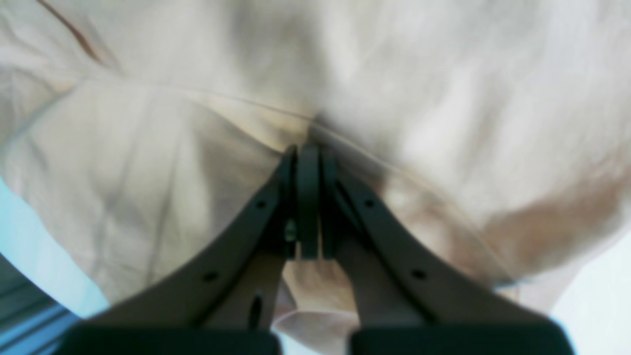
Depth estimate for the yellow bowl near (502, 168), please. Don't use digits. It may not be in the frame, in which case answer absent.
absent
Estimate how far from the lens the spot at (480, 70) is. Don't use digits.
Ten centimetres.
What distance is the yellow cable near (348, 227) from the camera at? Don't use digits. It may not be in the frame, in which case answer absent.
absent
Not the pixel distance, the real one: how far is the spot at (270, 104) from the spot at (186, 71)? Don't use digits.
Five centimetres.
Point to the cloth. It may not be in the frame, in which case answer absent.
(148, 172)
